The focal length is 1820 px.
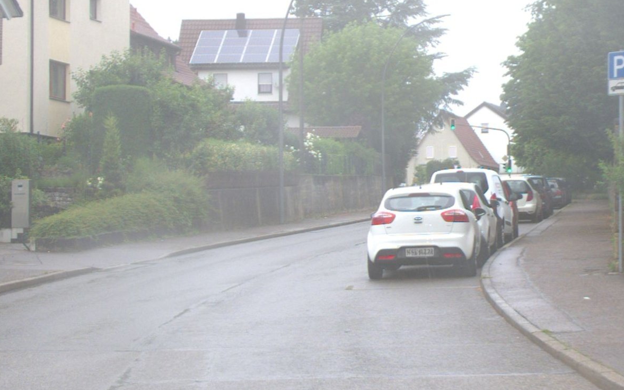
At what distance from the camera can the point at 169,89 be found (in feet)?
200

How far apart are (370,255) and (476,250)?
1.67 meters

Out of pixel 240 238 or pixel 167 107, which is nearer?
pixel 240 238

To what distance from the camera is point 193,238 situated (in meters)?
45.4

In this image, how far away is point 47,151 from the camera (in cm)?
5033

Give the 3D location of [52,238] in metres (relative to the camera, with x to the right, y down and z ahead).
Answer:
(-5.90, 0.98, 41.61)

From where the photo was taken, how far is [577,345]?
15868 mm

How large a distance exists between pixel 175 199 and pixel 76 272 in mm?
17695

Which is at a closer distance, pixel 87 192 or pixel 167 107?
pixel 87 192

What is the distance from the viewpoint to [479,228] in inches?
1122

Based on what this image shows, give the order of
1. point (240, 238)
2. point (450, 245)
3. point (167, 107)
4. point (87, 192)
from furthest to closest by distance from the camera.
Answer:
point (167, 107)
point (87, 192)
point (240, 238)
point (450, 245)

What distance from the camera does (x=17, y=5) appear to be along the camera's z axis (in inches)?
2091

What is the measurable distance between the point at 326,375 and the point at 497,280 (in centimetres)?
1153

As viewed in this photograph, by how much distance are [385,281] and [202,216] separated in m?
24.2

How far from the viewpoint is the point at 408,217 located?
28609 mm

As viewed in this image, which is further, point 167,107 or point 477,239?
point 167,107

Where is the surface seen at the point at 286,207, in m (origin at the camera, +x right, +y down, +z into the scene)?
(-0.92, 0.43, 64.44)

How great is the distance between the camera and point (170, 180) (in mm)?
51272

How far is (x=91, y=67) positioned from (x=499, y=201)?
113ft

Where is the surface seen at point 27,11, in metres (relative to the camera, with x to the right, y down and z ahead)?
(-8.33, -5.34, 53.54)

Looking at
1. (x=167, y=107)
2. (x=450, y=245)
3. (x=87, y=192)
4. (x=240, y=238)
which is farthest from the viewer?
(x=167, y=107)

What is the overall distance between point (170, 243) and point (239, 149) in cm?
1611

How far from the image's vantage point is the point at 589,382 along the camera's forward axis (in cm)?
1378
